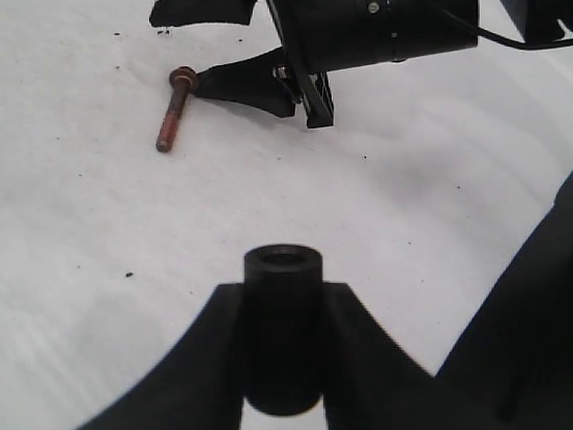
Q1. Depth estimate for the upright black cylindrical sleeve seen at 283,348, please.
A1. Close to 0.105 m.

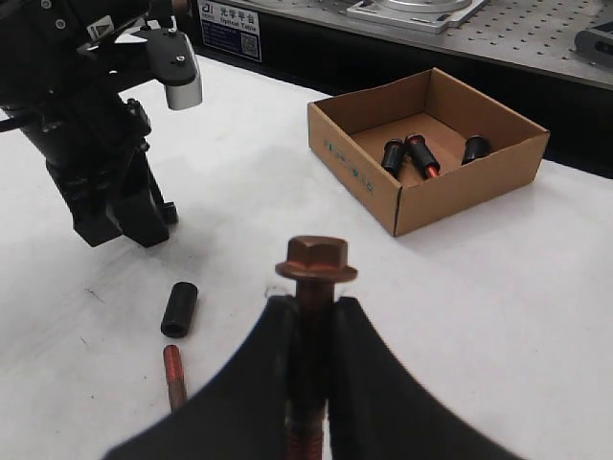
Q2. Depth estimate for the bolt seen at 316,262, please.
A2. Close to 0.109 m.

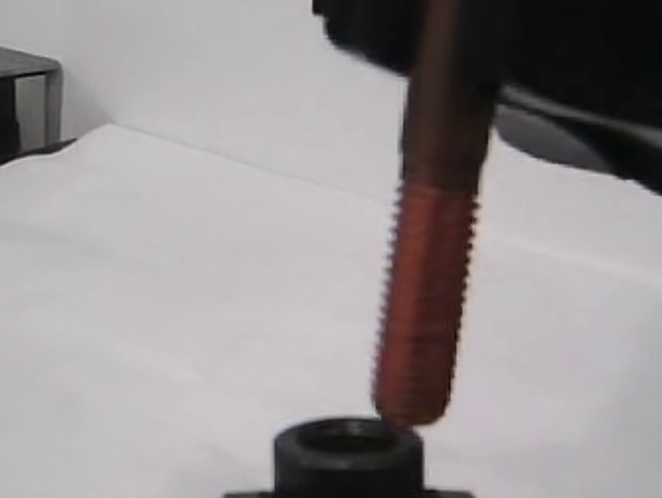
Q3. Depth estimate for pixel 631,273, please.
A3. Close to 0.733 m.

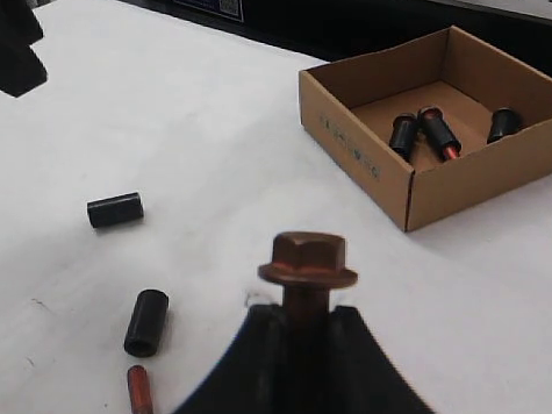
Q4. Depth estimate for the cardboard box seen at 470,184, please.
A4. Close to 0.357 m.

